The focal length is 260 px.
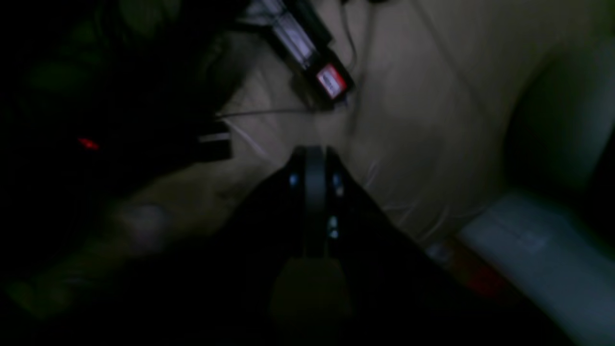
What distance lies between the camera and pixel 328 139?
86.7 cm

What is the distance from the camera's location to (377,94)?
2.784 feet

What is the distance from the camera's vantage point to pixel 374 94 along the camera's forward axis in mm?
845

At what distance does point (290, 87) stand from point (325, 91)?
0.337 feet

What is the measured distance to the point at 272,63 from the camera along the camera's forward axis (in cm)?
70.1

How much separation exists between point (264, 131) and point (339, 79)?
0.864 feet

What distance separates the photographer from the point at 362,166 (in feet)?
3.170

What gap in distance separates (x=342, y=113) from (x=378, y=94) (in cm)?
13.6

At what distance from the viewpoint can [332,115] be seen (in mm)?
829

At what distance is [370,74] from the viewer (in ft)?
2.651

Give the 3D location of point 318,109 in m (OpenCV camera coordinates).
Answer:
(0.017, -0.204, 0.803)

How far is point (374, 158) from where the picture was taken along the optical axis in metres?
0.964

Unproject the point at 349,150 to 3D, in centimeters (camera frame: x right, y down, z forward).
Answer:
(12.9, -8.9, 91.3)

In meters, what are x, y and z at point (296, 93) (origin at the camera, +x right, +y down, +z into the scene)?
(-0.046, -0.238, 0.756)

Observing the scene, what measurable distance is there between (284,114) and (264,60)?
0.155 metres

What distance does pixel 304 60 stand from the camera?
2.283ft

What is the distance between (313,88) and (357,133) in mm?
246
